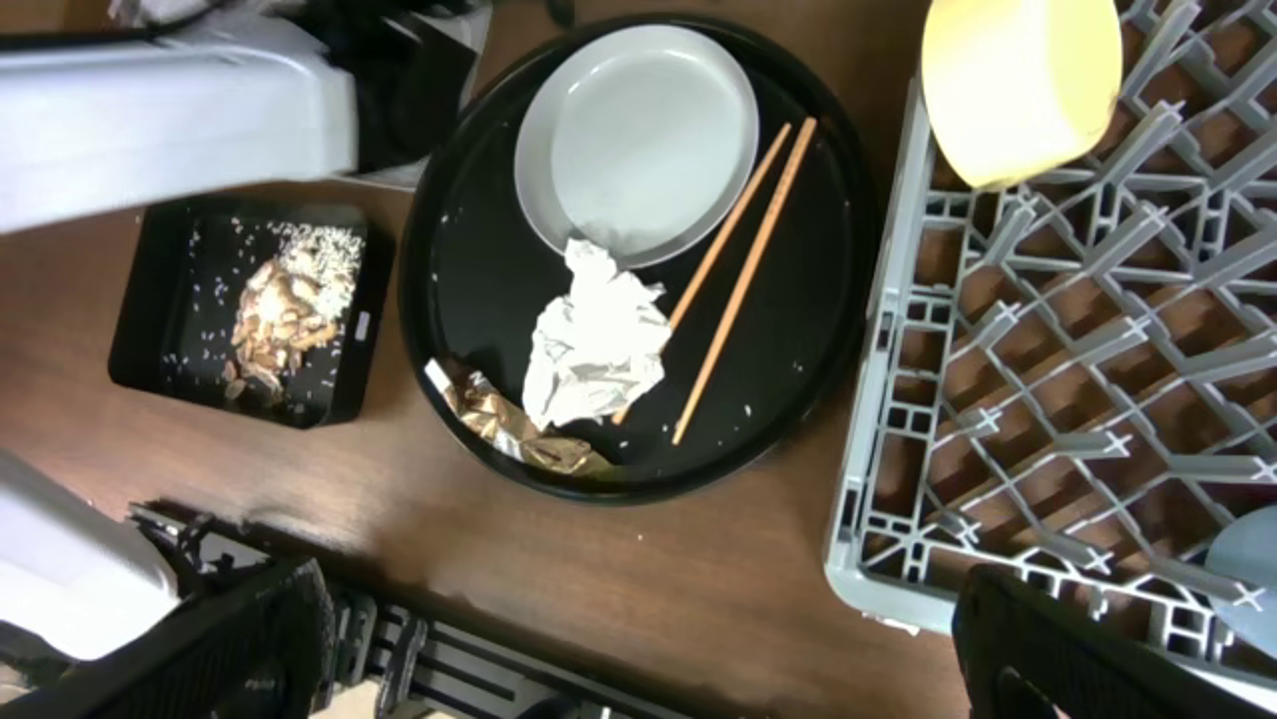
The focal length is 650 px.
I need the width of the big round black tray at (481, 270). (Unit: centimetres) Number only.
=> 36
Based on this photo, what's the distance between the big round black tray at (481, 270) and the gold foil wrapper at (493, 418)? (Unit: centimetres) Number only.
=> 13
